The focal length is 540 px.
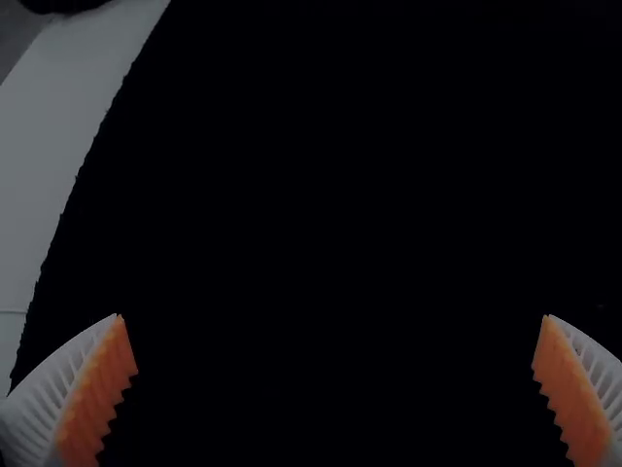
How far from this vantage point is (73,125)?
1.314ft

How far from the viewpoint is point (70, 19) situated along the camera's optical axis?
559 millimetres

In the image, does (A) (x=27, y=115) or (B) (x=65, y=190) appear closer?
(B) (x=65, y=190)

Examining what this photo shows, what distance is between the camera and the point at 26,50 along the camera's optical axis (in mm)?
530

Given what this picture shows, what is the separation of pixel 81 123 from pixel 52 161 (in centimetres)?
4.8

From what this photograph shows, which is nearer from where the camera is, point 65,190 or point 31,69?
point 65,190

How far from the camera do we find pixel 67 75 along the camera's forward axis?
461 millimetres

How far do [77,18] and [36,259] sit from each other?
41.1 cm

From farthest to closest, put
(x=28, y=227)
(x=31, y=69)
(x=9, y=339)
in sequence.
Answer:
(x=31, y=69) > (x=28, y=227) > (x=9, y=339)

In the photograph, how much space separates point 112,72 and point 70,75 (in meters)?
0.057

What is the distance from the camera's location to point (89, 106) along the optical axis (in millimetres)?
416

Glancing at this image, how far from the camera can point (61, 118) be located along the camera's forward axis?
16.13 inches

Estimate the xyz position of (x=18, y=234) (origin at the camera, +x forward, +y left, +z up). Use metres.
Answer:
(0.325, 0.235, 0.006)

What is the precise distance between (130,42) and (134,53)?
3.0 cm

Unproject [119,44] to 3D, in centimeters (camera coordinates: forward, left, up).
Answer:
(48.9, 23.5, 21.2)

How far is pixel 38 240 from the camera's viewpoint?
32.1 centimetres

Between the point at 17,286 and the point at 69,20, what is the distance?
435 millimetres

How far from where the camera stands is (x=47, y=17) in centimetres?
56.2

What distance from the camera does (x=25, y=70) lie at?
48.7cm

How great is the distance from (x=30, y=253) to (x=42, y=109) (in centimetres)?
18.9

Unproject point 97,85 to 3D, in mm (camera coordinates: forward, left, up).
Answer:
(439, 229, 149)

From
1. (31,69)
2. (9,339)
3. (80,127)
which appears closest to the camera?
(9,339)

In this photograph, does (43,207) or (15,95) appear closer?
(43,207)
